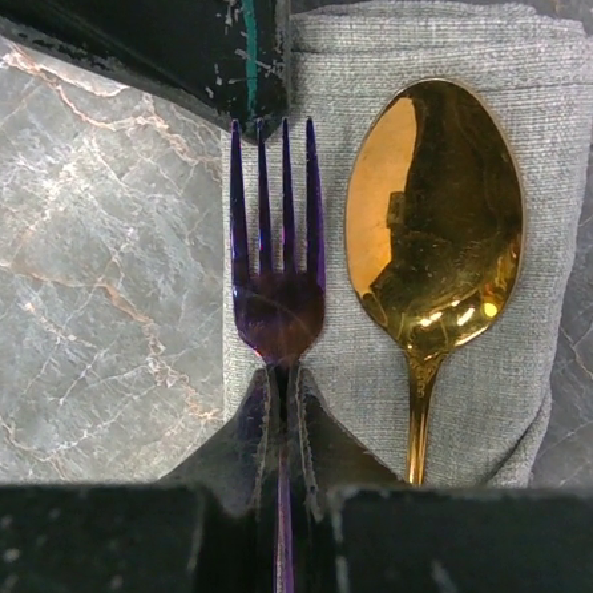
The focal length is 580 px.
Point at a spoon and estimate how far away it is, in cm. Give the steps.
Position in the image: (434, 197)
Edges: (350, 274), (511, 290)
Size in the image = sqrt((511 - 350)**2 + (290 - 274)**2) = 162 px
Real size ~ 3.9 cm
Distance = focal length * real size / size in the image = 580 * 3.9 / 162 = 14.0 cm
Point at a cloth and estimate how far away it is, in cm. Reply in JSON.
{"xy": [371, 47], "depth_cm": 13.6}
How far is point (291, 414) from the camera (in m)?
0.109
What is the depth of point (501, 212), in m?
0.135
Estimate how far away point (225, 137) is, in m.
0.149
